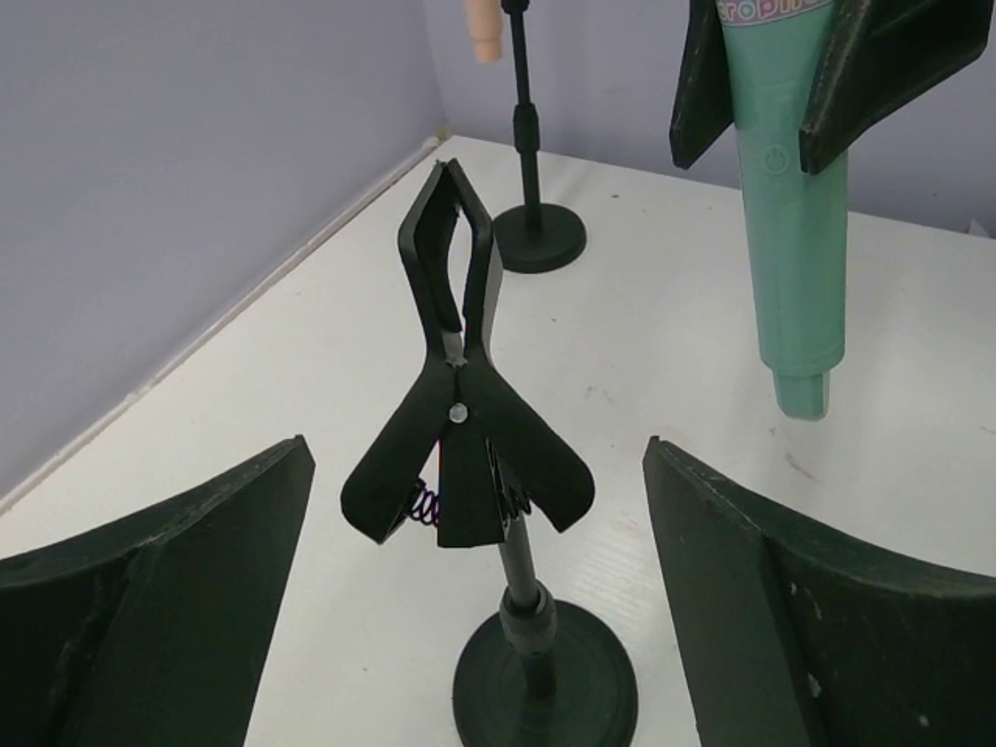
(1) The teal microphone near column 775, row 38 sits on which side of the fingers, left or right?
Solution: Right.
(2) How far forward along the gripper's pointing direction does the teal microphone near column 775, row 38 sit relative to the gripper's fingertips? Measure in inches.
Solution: 4.0 inches.
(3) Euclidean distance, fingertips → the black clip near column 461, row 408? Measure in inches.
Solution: 1.2 inches.
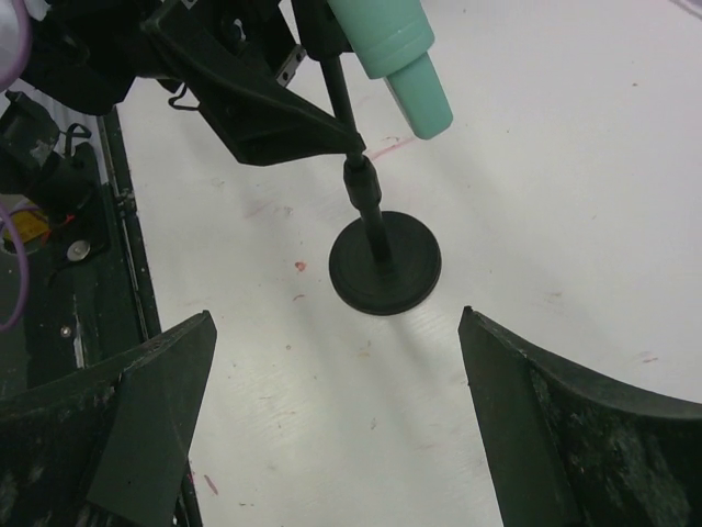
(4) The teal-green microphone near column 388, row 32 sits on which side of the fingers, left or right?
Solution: Right.
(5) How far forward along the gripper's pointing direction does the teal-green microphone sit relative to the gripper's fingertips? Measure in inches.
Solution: 3.8 inches.
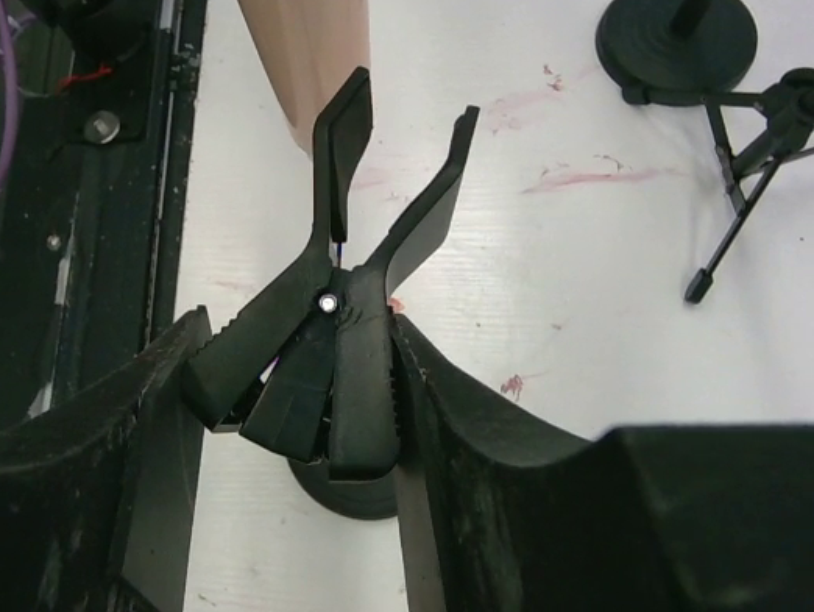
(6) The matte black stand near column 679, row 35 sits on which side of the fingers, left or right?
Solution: Right.
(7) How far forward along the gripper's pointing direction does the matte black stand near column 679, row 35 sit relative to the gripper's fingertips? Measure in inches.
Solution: 12.5 inches.
